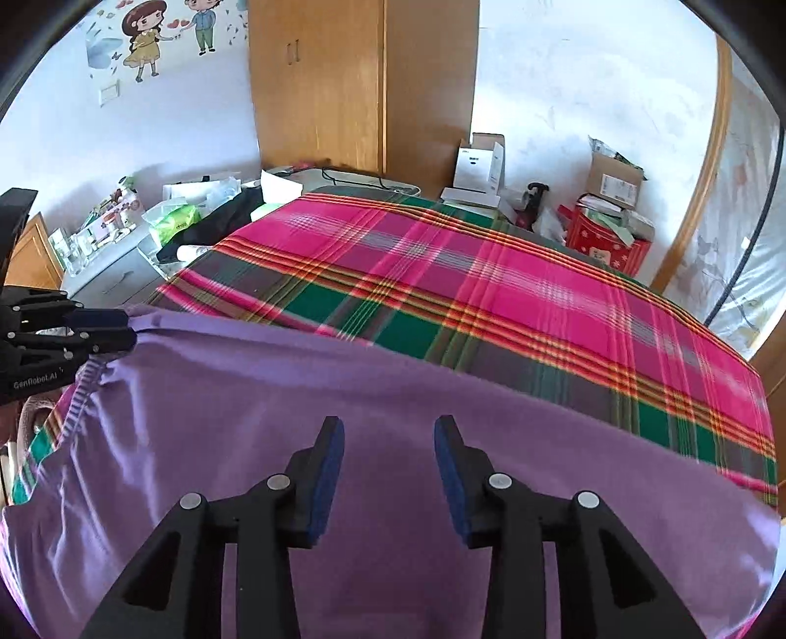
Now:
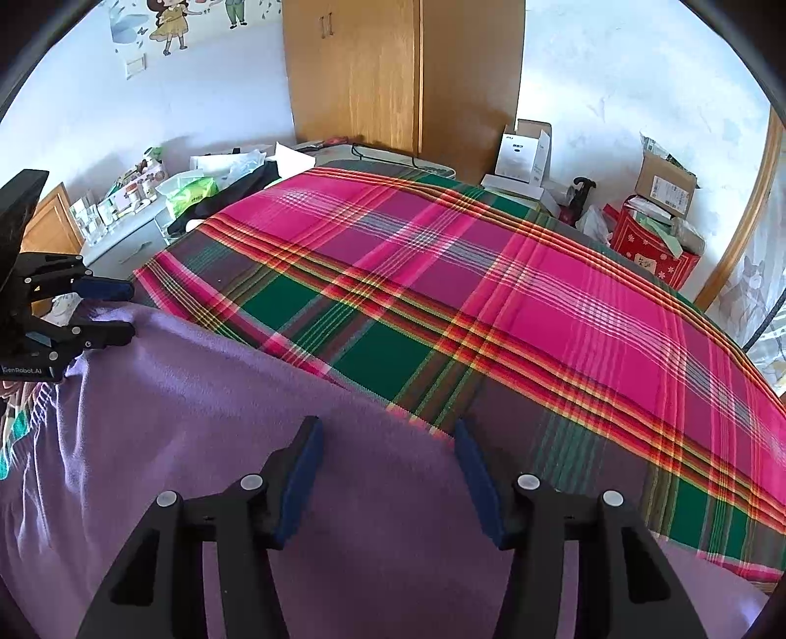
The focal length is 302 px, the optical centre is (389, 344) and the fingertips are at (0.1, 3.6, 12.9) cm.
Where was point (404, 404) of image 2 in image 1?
[431, 360]
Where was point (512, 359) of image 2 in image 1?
[497, 328]
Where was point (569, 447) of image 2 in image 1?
[547, 381]
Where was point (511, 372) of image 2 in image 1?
[498, 336]
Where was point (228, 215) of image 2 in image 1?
[243, 237]
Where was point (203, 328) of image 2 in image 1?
[254, 324]
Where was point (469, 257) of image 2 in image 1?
[453, 261]
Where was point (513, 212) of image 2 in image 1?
[481, 223]
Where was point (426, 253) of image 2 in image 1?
[421, 261]
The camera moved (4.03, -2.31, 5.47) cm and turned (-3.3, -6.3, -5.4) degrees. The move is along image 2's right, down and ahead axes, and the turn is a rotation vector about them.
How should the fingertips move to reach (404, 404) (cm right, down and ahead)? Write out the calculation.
Match in image 1: (431, 360)
Lens distortion: small
Without the rotation = (431, 360) rotated by (3.3, 6.3, 5.4) degrees = (464, 348)
Shift in x = 464 - 404 = 60 px
Pixels from centre = 464 - 389 = 75 px
Depth = (focal length × move right - pixels from centre × move ahead) / shift = (302 × 4.03 - 75 × 5.47) / 60 = (1217.06 - 410.25) / 60 = 806.81 / 60 = 13.4 cm
Right of the camera = (x - centre x) × depth / focal length = (404 - 389) × 13.4 / 302 = 0.7 cm
Down from the camera = (y - centre y) × depth / focal length = (404 - 344) × 13.4 / 302 = 2.7 cm
From the fingertips = (right, down, depth) - fingertips = (0.7, 2.7, 13.4) - (0.1, 3.6, 12.9) = (0.6, -0.9, 0.5) cm
If I closed now, would that point be between the fingertips? maybe
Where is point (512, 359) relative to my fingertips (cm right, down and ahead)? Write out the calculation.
Match in image 1: (497, 328)
Lens distortion: small
Without the rotation = (497, 328) rotated by (3.3, 6.3, 5.4) degrees = (539, 322)
Shift in y = 322 - 359 = -37 px
Pixels from centre = 322 - 344 = -22 px
Depth = (focal length × move down - pixels from centre × move ahead) / shift = (302 × (-2.31) - (-22) × 5.47) / (-37) = (-697.62 - (-120.34)) / (-37) = -577.28 / (-37) = 15.6 cm
Right of the camera ≈ 6.7 cm
Down from the camera ≈ 0.8 cm
From the fingertips = (right, down, depth) - fingertips = (6.7, 0.8, 15.6) - (0.1, 3.6, 12.9) = (6.6, -2.8, 2.7) cm
If I closed now, would that point be between the fingertips? no
